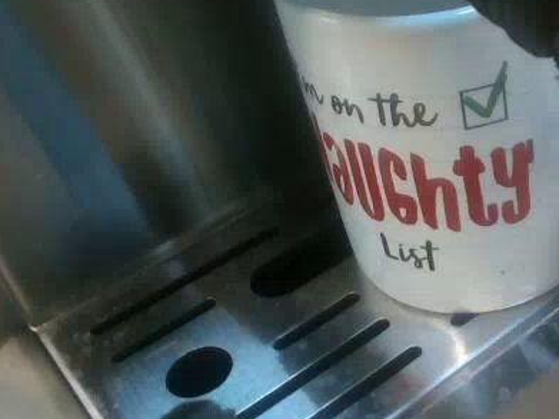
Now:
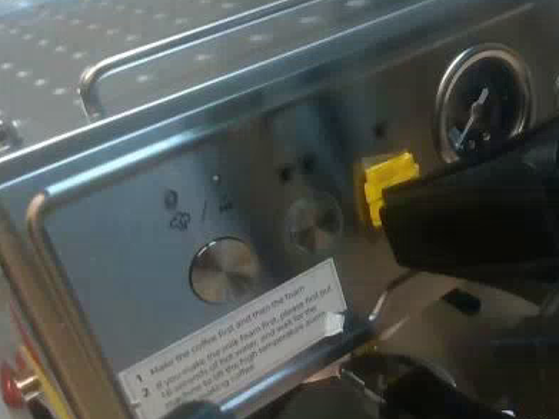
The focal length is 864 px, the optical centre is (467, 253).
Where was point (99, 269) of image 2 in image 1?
out of view
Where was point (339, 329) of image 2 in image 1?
out of view
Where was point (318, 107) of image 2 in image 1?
out of view
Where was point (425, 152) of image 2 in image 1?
out of view
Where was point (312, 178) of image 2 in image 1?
out of view
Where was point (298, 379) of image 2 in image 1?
out of view
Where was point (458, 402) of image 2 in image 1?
out of view
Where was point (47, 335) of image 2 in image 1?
out of view
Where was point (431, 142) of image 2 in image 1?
out of view
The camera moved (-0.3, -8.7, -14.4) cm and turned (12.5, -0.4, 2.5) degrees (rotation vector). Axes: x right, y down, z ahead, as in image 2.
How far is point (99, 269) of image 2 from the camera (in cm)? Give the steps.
Match in image 1: out of view, so can't triangulate
Depth ~ 21.2 cm
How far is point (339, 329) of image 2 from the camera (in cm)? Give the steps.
Match in image 1: out of view, so can't triangulate
Depth ~ 26.7 cm
